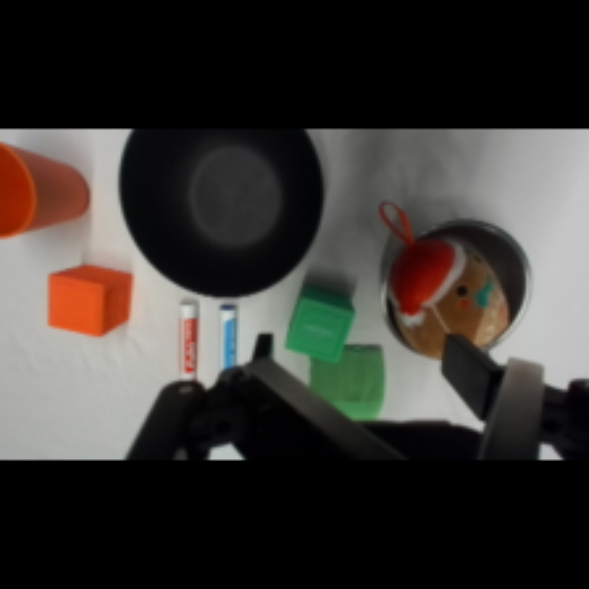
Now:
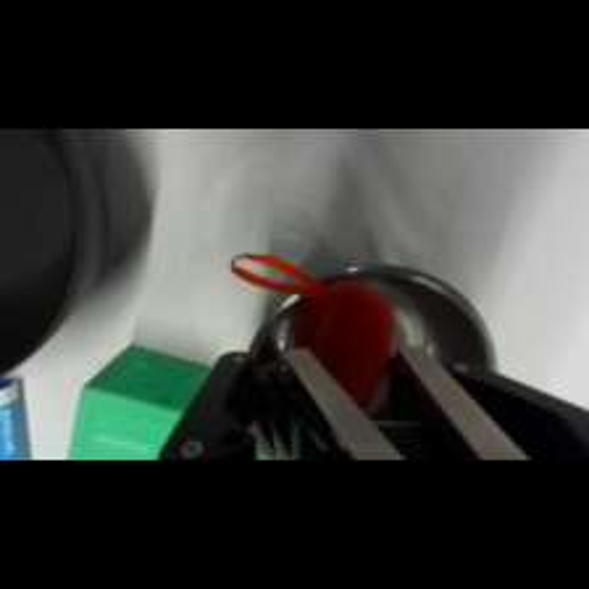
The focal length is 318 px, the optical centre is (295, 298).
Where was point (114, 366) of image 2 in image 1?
[305, 291]
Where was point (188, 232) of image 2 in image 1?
[342, 214]
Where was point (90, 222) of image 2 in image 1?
[321, 207]
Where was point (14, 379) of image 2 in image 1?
[235, 305]
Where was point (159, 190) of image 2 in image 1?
[327, 190]
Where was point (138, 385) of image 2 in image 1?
[322, 299]
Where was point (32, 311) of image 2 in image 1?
[258, 261]
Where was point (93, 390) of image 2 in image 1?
[305, 298]
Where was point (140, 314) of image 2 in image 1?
[311, 264]
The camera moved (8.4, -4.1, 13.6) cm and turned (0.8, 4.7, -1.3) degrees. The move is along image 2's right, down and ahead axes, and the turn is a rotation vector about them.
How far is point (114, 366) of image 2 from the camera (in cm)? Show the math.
In image 1: (305, 291)
Lens distortion: small
Without the rotation = (305, 291) rotated by (-0.8, -4.7, 1.3) degrees = (279, 295)
Shift in x = 279 − 114 = 165 px
Pixels from centre = 279 − 295 = -16 px
Depth = (focal length × move right − pixels from centre × move ahead) ÷ shift = (318 × 8.4 − (-16) × 13.6) ÷ 165 = (2671.2 − (-217.6)) ÷ 165 = 2888.8 ÷ 165 = 17.5 cm
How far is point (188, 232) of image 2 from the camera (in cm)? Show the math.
In image 1: (342, 214)
Lens distortion: small
Without the rotation = (342, 214) rotated by (-0.8, -4.7, 1.3) degrees = (317, 220)
Shift in x = 317 − 188 = 129 px
Pixels from centre = 317 − 295 = 22 px
Depth = (focal length × move right − pixels from centre × move ahead) ÷ shift = (318 × 8.4 − 22 × 13.6) ÷ 129 = (2671.2 − 299.2) ÷ 129 = 2372 ÷ 129 = 18.4 cm
